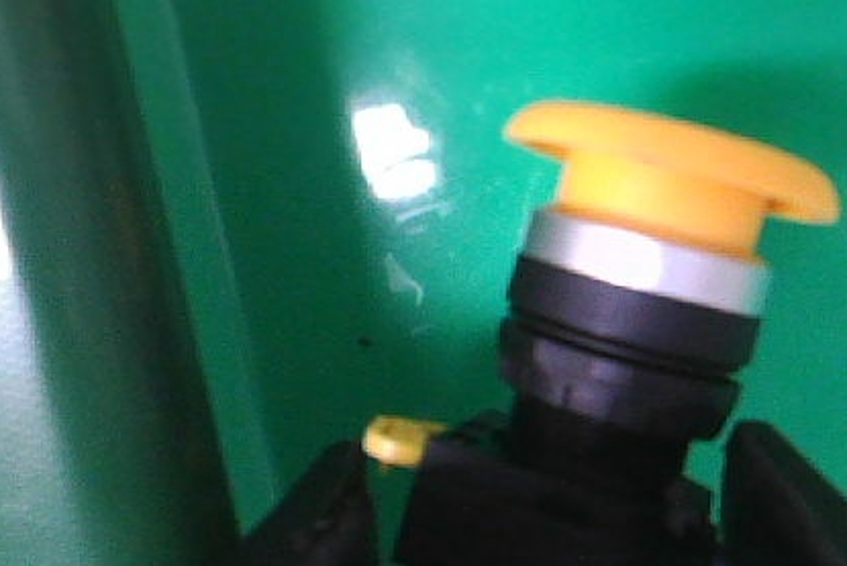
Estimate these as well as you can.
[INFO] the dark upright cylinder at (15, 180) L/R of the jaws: Left.
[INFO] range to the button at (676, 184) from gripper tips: 1.7 inches.
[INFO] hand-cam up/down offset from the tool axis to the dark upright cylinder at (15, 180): 1.6 inches up.
